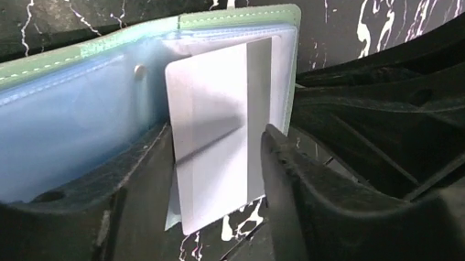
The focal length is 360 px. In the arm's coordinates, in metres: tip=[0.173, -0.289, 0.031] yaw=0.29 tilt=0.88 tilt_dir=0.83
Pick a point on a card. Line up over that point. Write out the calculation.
Card: at (210, 143)
Going straight down, the gripper lands at: (216, 131)
Offset right in the picture: about -0.003 m
Offset up in the picture: about -0.004 m
Picture right, in the arm's axes = (cos(yaw), sin(yaw)) = (cos(0.29), sin(0.29)) = (0.958, 0.286)
Picture up, in the arm's axes = (-sin(yaw), cos(yaw)) = (-0.286, 0.958)
Move = offset right * picture right + offset up * picture up = -0.003 * (0.958, 0.286) + (-0.004) * (-0.286, 0.958) = (-0.002, -0.005) m
Target = tip + move = (0.173, -0.289) + (-0.002, -0.005) = (0.171, -0.294) m
Length of the move = sqrt((-0.002)^2 + (-0.005)^2) = 0.005 m
Lined up before the move (within 0.02 m)? 0.005 < 0.02, so yes
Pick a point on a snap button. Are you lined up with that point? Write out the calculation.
Snap button: at (137, 72)
Going straight down, the gripper lands at: (216, 131)
Offset right in the picture: about -0.027 m
Offset up in the picture: about 0.033 m
Picture right, in the arm's axes = (cos(yaw), sin(yaw)) = (cos(0.29), sin(0.29)) = (0.958, 0.286)
Picture up, in the arm's axes = (-sin(yaw), cos(yaw)) = (-0.286, 0.958)
Move = offset right * picture right + offset up * picture up = -0.027 * (0.958, 0.286) + 0.033 * (-0.286, 0.958) = (-0.035, 0.024) m
Target = tip + move = (0.173, -0.289) + (-0.035, 0.024) = (0.138, -0.265) m
Length of the move = sqrt((-0.035)^2 + 0.024^2) = 0.042 m
Lined up (within 0.02 m)? 0.042 >= 0.02, so no
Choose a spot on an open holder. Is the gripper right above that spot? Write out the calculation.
Open holder: at (54, 105)
Going straight down, the gripper lands at: (216, 131)
Offset right in the picture: about -0.056 m
Offset up in the picture: about 0.032 m
Picture right, in the arm's axes = (cos(yaw), sin(yaw)) = (cos(0.29), sin(0.29)) = (0.958, 0.286)
Picture up, in the arm's axes = (-sin(yaw), cos(yaw)) = (-0.286, 0.958)
Move = offset right * picture right + offset up * picture up = -0.056 * (0.958, 0.286) + 0.032 * (-0.286, 0.958) = (-0.063, 0.015) m
Target = tip + move = (0.173, -0.289) + (-0.063, 0.015) = (0.110, -0.274) m
Length of the move = sqrt((-0.063)^2 + 0.015^2) = 0.065 m
Lined up (within 0.02 m)? 0.065 >= 0.02, so no
